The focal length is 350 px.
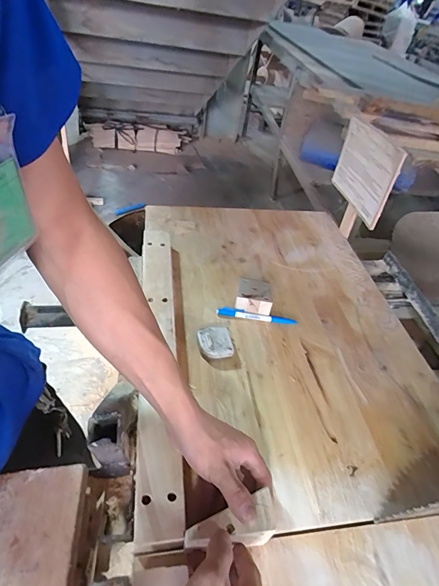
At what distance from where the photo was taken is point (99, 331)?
0.352 meters

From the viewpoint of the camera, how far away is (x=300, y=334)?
0.595 m

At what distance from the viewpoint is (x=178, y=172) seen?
2.711 m

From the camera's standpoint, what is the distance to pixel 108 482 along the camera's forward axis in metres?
0.408

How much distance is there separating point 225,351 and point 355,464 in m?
0.222

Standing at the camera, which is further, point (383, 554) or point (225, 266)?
point (225, 266)

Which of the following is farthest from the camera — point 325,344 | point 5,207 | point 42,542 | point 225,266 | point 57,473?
point 225,266

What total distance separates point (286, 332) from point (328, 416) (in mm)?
153

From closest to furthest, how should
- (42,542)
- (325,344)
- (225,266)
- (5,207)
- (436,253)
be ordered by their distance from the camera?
1. (5,207)
2. (42,542)
3. (325,344)
4. (225,266)
5. (436,253)

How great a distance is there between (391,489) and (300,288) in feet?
1.177

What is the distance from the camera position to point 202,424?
1.180 ft

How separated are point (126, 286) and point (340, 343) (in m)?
0.392

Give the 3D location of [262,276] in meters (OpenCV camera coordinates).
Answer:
(0.085, -0.033, 0.698)

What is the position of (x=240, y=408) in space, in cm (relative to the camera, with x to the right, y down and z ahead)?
(2.8, 15.8, 48.3)

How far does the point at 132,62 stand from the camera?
1909mm

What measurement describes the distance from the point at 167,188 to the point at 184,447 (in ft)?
8.018

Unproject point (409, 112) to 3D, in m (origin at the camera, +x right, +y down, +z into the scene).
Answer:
(0.577, -0.546, 1.072)

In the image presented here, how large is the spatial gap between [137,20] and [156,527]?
6.237 feet

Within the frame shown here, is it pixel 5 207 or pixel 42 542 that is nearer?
pixel 5 207

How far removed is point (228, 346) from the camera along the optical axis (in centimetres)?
53.0

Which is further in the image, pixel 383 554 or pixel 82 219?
pixel 383 554

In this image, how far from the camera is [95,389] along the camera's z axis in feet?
4.211

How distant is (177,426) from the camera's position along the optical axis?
358 millimetres
